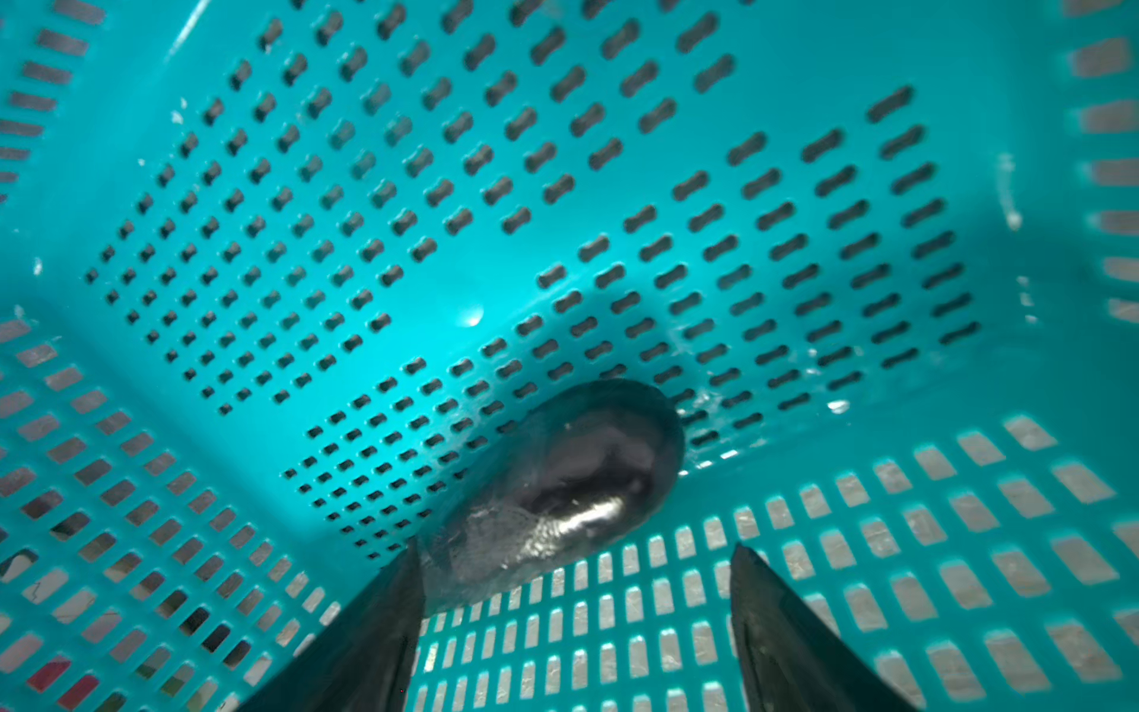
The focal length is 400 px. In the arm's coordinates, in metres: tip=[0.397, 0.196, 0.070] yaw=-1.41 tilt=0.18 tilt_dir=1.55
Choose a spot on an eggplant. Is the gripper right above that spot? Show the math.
Eggplant: pixel (573, 474)
Where the gripper would land: (585, 488)
Offset right in the picture ~ -0.005 m
Offset up in the picture ~ 0.003 m
Picture right, in the arm's axes = (cos(yaw), sin(yaw)) = (cos(-1.41), sin(-1.41)) = (0.160, -0.987)
Picture up, in the arm's axes = (-sin(yaw), cos(yaw)) = (0.987, 0.160)
Move = offset right * picture right + offset up * picture up = -0.005 * (0.160, -0.987) + 0.003 * (0.987, 0.160) = (0.002, 0.005) m
New position = tip + move = (0.397, 0.196) + (0.002, 0.005) = (0.399, 0.201) m
Distance to move = sqrt(0.002**2 + 0.005**2) = 0.005 m
Lined up (within 0.02 m)? 0.005 < 0.02, so yes
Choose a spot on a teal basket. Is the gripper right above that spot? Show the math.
Teal basket: pixel (493, 185)
Where the gripper would land: (585, 488)
Offset right in the picture ~ -0.032 m
Offset up in the picture ~ 0.075 m
Picture right, in the arm's axes = (cos(yaw), sin(yaw)) = (cos(-1.41), sin(-1.41)) = (0.160, -0.987)
Picture up, in the arm's axes = (-sin(yaw), cos(yaw)) = (0.987, 0.160)
Move = offset right * picture right + offset up * picture up = -0.032 * (0.160, -0.987) + 0.075 * (0.987, 0.160) = (0.069, 0.044) m
New position = tip + move = (0.397, 0.196) + (0.069, 0.044) = (0.466, 0.240) m
Distance to move = sqrt(0.069**2 + 0.044**2) = 0.082 m
Lined up (within 0.02 m)? 0.082 >= 0.02, so no
